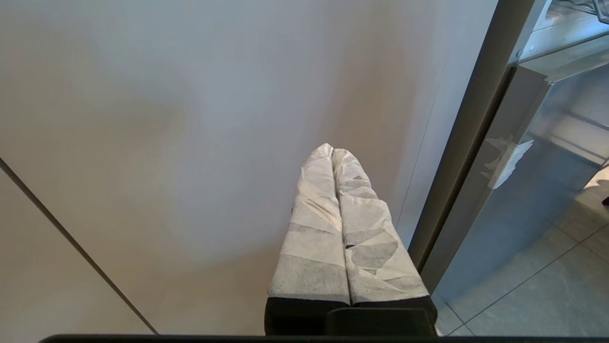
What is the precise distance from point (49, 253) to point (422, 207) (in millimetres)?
602

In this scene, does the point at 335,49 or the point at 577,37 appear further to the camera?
the point at 577,37

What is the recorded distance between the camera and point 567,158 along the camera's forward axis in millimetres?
621

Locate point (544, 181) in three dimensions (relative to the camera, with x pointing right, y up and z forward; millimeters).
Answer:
(511, -12, 646)

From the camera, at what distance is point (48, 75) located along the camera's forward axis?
20.8 cm

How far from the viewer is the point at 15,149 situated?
0.738 ft

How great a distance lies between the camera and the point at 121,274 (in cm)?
34.5

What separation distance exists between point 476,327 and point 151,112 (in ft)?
3.540

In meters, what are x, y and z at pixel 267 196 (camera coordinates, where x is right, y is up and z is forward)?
(-0.043, -0.025, 0.384)

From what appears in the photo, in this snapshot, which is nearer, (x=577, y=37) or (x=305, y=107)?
(x=305, y=107)

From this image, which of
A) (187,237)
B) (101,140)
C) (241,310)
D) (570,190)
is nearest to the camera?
(101,140)

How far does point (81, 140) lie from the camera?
0.242 metres

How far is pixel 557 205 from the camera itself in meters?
0.875

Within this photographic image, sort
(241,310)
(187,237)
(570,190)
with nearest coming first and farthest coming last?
(187,237), (241,310), (570,190)

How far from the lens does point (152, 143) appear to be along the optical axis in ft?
0.887

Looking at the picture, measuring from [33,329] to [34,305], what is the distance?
0.040m

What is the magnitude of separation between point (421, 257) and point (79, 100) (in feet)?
2.449

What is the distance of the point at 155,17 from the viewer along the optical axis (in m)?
0.216

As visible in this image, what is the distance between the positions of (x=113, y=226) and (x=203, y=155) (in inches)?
4.40

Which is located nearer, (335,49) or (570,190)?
(335,49)

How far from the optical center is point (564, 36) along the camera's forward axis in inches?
18.23

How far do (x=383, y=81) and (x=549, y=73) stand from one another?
0.237 metres

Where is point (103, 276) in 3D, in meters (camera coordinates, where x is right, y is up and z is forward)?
(-0.215, -0.108, 0.334)
